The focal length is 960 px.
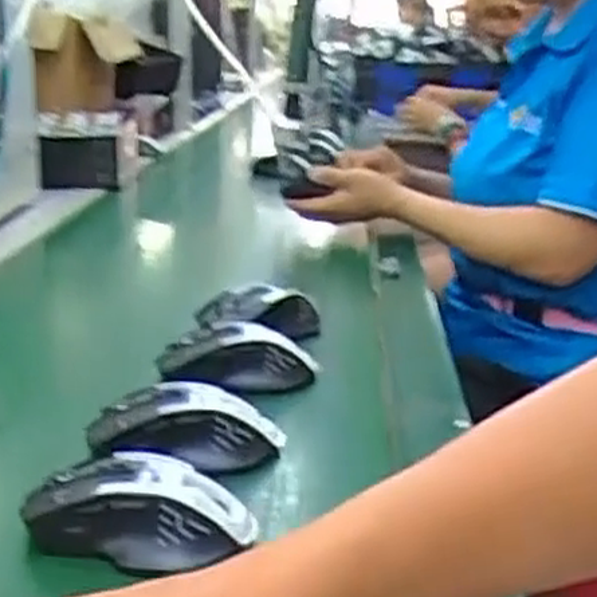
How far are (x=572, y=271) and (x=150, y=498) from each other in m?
0.718

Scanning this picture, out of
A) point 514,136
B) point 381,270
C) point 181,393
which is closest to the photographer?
point 181,393

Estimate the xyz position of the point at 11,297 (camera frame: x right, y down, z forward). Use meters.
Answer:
(-0.324, -0.001, 1.070)

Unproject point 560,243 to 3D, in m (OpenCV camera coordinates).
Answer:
(0.276, -0.057, 1.044)

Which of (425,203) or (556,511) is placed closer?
(556,511)

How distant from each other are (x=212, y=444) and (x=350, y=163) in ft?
2.212

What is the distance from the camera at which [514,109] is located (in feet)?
3.697

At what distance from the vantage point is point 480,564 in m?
0.325

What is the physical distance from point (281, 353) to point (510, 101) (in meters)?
0.577

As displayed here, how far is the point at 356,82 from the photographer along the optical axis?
253.8cm

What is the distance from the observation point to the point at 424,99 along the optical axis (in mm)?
2210

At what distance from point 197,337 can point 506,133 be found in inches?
22.41

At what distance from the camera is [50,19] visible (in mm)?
1588

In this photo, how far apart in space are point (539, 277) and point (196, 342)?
518 mm

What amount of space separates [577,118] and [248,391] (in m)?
0.545

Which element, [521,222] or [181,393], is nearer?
[181,393]

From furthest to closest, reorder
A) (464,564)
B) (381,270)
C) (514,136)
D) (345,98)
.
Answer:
(345,98) → (514,136) → (381,270) → (464,564)

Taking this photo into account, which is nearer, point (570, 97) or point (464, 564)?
point (464, 564)

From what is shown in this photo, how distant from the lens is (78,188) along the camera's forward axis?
1.462 m

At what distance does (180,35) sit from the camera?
2.178 m

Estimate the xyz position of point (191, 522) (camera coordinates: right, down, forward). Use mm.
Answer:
(-52, 108, 456)

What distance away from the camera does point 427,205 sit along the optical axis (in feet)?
3.723

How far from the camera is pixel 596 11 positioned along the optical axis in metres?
1.065
